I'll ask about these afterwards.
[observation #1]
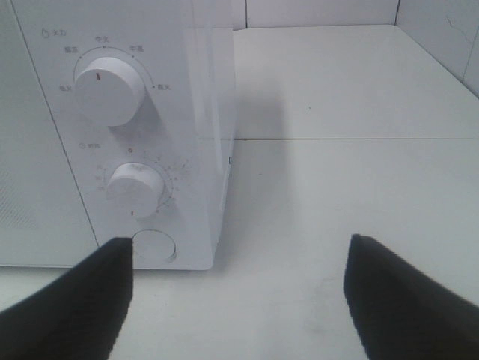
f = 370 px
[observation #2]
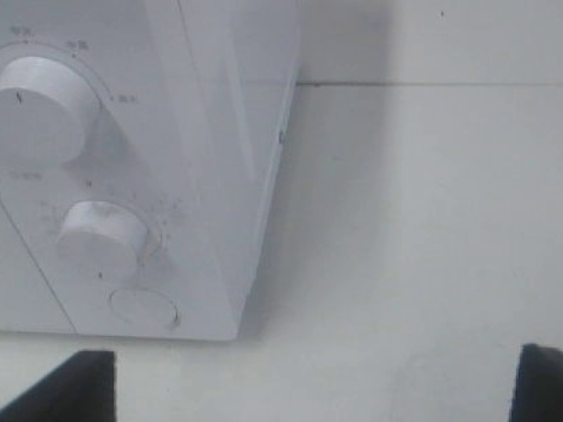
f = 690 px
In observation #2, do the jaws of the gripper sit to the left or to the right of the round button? Right.
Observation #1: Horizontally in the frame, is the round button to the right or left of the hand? Left.
